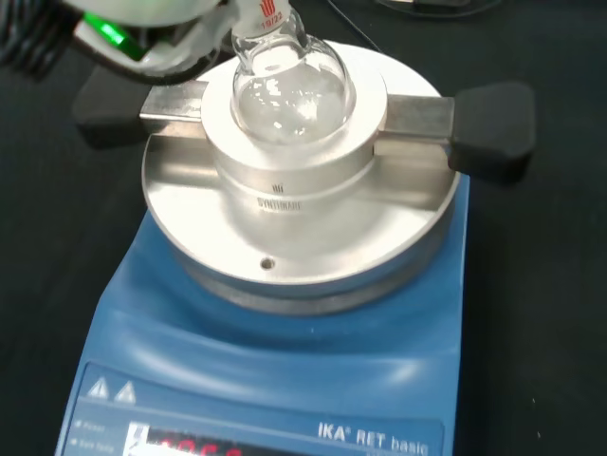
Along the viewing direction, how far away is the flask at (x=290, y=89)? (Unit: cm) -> Close to 22.0 cm.
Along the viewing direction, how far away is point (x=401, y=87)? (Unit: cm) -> Close to 29.1 cm.
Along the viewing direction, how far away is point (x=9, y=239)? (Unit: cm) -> Close to 35.7 cm.
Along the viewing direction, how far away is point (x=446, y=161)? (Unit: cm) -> Close to 25.1 cm.
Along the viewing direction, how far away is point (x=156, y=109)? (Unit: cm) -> Close to 25.8 cm.
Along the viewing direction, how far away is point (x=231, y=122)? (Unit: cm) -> Close to 24.0 cm.
